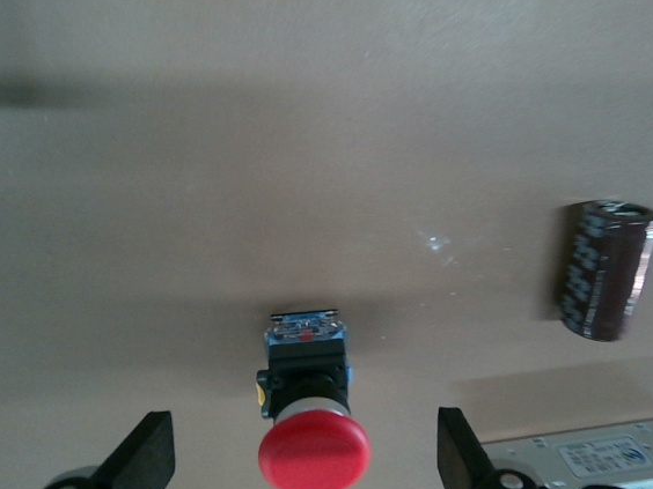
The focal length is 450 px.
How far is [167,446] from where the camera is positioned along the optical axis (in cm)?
14.6

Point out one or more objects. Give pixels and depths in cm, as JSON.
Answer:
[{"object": "red button", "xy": [313, 453], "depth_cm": 15.2}]

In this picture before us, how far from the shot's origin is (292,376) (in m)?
0.18

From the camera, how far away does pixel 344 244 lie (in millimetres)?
203

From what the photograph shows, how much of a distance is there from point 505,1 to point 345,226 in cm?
10.9

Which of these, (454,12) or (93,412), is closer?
(454,12)

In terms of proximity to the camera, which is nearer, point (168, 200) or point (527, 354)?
point (168, 200)

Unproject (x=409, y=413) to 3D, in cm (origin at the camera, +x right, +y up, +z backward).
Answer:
(4.6, -9.3, -24.5)

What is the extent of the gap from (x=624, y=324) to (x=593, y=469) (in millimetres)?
94

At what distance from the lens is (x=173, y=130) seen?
178mm

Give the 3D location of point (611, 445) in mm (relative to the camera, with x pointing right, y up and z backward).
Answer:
(165, -116, -252)

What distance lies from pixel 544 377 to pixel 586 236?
0.294 ft

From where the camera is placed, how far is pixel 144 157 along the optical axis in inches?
7.11

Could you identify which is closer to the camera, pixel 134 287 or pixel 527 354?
pixel 134 287

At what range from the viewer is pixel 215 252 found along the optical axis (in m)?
0.20

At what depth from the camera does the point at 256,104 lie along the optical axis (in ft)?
0.58

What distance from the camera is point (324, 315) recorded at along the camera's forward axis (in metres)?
0.21

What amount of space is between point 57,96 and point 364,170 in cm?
12.1
